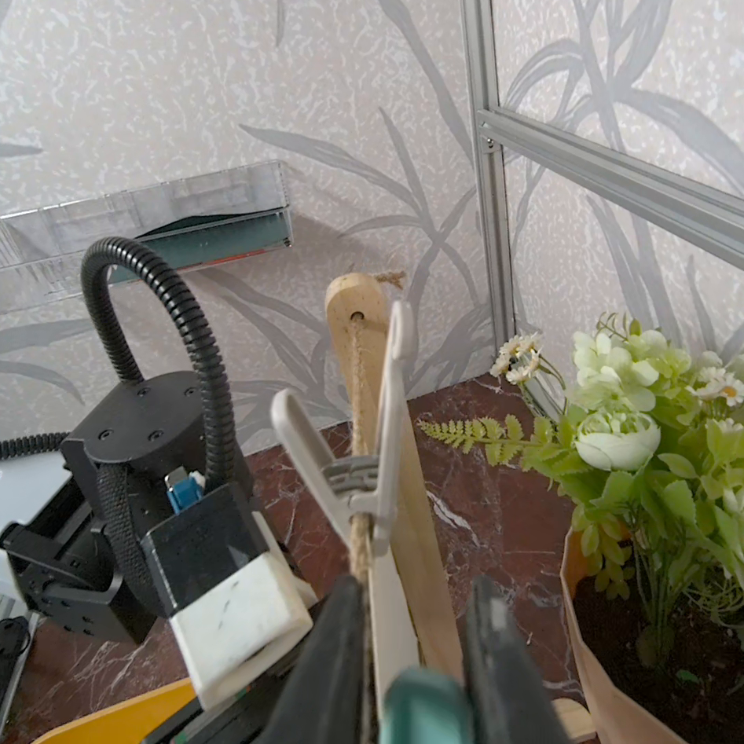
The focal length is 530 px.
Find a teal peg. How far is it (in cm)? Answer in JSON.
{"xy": [424, 718], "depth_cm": 6.5}
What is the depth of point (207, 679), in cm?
13.9
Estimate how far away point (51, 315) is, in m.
0.731
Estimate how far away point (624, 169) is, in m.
0.478
